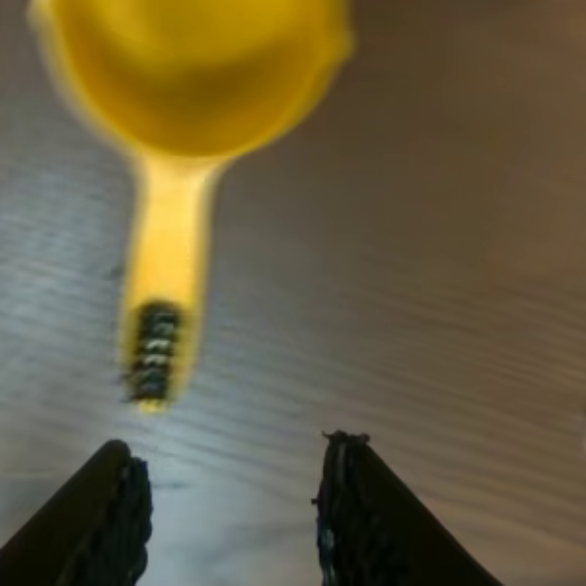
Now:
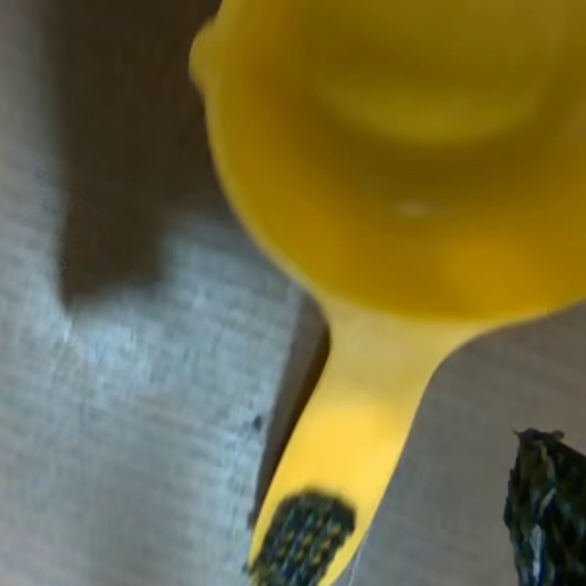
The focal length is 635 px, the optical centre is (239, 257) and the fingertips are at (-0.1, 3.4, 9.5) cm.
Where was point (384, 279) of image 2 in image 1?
[171, 139]
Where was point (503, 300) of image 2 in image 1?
[236, 142]
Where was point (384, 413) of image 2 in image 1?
[191, 235]
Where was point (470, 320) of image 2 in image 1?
[223, 154]
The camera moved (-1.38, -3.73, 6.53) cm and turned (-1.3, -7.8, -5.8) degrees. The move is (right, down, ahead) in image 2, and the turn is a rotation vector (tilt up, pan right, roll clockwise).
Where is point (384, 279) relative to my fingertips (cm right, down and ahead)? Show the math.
In image 1: (171, 139)
Lens distortion: small
Corrected for the turn = (171, 139) rotated by (1.3, 7.8, 5.8) degrees = (270, 123)
Disparity in y = 123 - 279 = -156 px
Pixels from centre = 123 - 257 = -134 px
Depth = (focal length × move down - pixels from centre × move ahead) / disparity = (635 × (-3.73) - (-134) × 6.53) / (-156) = (-2368.55 - (-875.02)) / (-156) = -1493.53 / (-156) = 9.6 cm
Right of the camera = (x - centre x) × depth / focal length = (384 - 239) × 9.6 / 635 = 2.2 cm
Down from the camera = (y - centre y) × depth / focal length = (279 - 257) × 9.6 / 635 = 0.3 cm
Offset = (right, down, depth) - fingertips = (2.2, 0.3, 9.6) - (-0.1, 3.4, 9.5) = (2.3, -3.1, 0.1) cm
Between the fingers? no
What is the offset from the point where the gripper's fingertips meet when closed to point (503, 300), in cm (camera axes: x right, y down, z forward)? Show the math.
In image 1: (236, 142)
Lens distortion: small
Corrected for the turn = (236, 142) rotated by (1.3, 7.8, 5.8) degrees = (336, 131)
Disparity in y = 131 - 300 = -169 px
Pixels from centre = 131 - 257 = -126 px
Depth = (focal length × move down - pixels from centre × move ahead) / disparity = (635 × (-3.73) - (-126) × 6.53) / (-169) = (-2368.55 - (-822.78)) / (-169) = -1545.77 / (-169) = 9.1 cm
Right of the camera = (x - centre x) × depth / focal length = (503 - 239) × 9.1 / 635 = 3.8 cm
Down from the camera = (y - centre y) × depth / focal length = (300 - 257) × 9.1 / 635 = 0.6 cm
Offset = (right, down, depth) - fingertips = (3.8, 0.6, 9.1) - (-0.1, 3.4, 9.5) = (3.9, -2.8, -0.4) cm
Between the fingers? no
